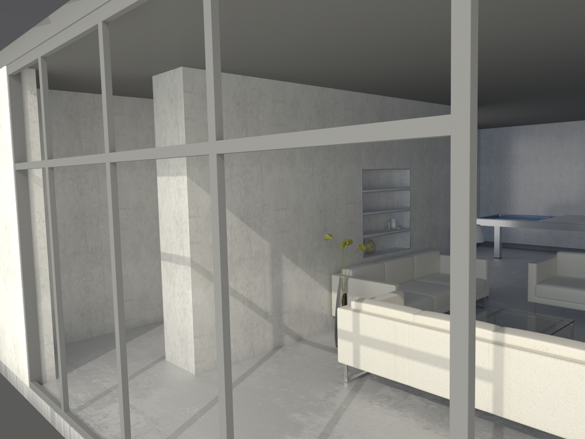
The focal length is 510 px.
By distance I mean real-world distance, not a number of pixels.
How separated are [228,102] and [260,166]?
0.64m

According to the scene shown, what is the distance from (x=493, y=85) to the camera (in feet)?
17.1

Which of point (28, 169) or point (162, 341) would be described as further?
point (162, 341)

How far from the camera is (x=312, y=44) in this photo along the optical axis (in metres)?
3.39

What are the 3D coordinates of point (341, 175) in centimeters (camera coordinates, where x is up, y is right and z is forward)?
(46, 52, 534)

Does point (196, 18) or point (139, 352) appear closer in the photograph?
point (196, 18)

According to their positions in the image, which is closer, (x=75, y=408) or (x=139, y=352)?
(x=75, y=408)

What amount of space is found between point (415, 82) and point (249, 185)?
75.8 inches

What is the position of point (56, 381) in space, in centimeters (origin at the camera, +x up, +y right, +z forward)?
(-132, -192, 413)

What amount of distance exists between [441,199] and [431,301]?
205 centimetres

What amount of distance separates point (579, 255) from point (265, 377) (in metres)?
3.96

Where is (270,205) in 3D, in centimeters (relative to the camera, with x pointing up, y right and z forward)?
(13, -20, 468)

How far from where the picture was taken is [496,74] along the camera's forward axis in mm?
4602

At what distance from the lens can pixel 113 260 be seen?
8.79ft

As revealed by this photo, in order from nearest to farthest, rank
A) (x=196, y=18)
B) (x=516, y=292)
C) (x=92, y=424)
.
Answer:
1. (x=196, y=18)
2. (x=92, y=424)
3. (x=516, y=292)

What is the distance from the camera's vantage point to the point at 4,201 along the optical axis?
4.12m

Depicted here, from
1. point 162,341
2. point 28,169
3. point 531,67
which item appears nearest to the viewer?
point 28,169

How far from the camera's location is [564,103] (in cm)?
684

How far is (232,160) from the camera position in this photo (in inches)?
172

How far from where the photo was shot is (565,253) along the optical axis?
19.3 feet

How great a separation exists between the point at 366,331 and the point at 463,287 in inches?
103

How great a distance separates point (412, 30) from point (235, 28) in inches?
42.7

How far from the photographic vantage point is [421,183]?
638 centimetres
